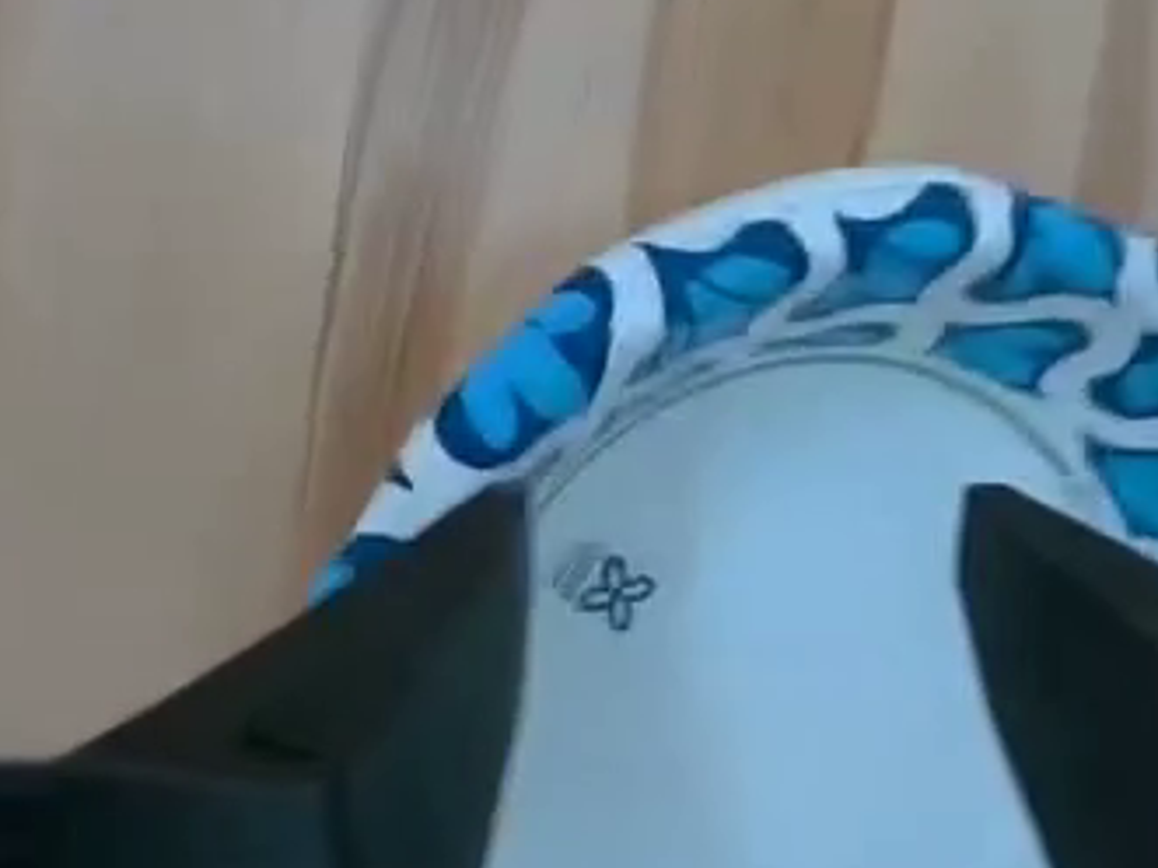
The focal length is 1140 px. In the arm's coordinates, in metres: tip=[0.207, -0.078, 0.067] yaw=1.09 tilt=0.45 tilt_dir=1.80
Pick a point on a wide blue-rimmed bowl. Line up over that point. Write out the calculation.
Wide blue-rimmed bowl: at (872, 337)
Where the gripper would land: (521, 414)
Offset right in the image ~ 0.052 m
Offset up in the image ~ 0.013 m
Image right, in the arm's axes = (cos(yaw), sin(yaw)) = (cos(1.09), sin(1.09)) = (0.462, 0.887)
Image up, in the arm's axes = (-sin(yaw), cos(yaw)) = (-0.887, 0.462)
Move = offset right * image right + offset up * image up = 0.052 * (0.462, 0.887) + 0.013 * (-0.887, 0.462) = (0.012, 0.052) m
Target = tip + move = (0.207, -0.078) + (0.012, 0.052) = (0.219, -0.026) m
Length of the move = sqrt(0.012**2 + 0.052**2) = 0.053 m
Already lined up (within 0.02 m)? 0.053 >= 0.02, so no
